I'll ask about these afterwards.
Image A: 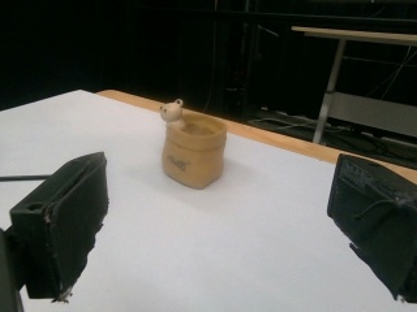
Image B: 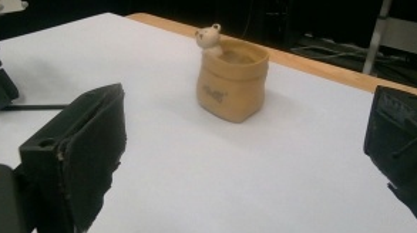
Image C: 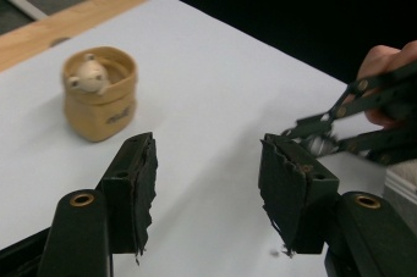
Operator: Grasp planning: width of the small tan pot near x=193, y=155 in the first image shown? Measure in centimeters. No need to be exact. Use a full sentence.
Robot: To grasp the small tan pot near x=193, y=155 in the first image shown, the gripper must open about 8 cm.
